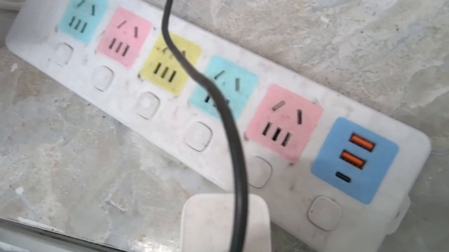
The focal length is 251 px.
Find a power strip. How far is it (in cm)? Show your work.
Pixel: (171, 117)
Opposite edges: (187, 165), (242, 48)
Size in pixels = sqrt((242 - 187)**2 + (165 - 48)**2) = 129 px
Real size ~ 7.7 cm
Distance from the camera = focal length * real size / size in pixels = 251 * 7.7 / 129 = 15.0 cm
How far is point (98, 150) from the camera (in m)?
0.208
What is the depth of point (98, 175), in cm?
20.5
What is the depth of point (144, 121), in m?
0.166
